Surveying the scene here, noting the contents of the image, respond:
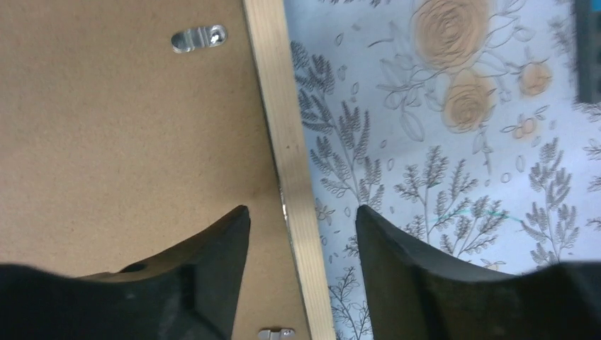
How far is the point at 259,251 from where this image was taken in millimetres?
173

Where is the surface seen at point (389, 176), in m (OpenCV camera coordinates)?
(0.049, 0.001, 0.175)

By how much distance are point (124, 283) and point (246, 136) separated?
108mm

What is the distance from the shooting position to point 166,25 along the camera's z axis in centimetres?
12.8

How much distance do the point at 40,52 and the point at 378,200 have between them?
176 mm

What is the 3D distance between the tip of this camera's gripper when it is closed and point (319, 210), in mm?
31

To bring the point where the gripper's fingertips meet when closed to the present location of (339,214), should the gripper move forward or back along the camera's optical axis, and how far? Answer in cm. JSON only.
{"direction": "forward", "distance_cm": 3.2}

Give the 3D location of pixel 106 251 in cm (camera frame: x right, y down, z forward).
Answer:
(-10.6, 4.2, 16.3)

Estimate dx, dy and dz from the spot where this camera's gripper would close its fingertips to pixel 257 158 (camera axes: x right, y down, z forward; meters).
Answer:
(-0.022, -0.026, 0.004)

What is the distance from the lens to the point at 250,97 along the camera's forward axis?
14.2cm

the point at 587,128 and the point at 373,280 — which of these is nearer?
the point at 373,280

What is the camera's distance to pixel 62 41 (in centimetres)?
12.6

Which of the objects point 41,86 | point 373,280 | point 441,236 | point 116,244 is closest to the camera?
point 373,280

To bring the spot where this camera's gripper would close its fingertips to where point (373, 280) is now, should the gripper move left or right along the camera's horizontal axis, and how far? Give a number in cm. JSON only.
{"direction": "right", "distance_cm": 2.5}

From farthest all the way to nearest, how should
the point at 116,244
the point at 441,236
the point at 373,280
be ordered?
the point at 441,236 → the point at 116,244 → the point at 373,280

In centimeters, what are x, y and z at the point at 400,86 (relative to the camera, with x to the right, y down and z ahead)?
(5.0, -4.5, 15.7)

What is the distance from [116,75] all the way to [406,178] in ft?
0.51

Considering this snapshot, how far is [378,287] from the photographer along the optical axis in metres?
0.10

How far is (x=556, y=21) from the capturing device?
0.502 feet

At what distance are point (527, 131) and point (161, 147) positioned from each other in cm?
19.9

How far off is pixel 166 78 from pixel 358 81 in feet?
0.30

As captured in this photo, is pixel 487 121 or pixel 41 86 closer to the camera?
pixel 41 86

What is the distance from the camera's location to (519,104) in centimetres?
16.7

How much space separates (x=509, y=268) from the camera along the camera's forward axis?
211 mm

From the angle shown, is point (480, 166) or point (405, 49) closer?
point (405, 49)

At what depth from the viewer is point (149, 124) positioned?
5.57 inches

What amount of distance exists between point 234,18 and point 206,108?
41mm
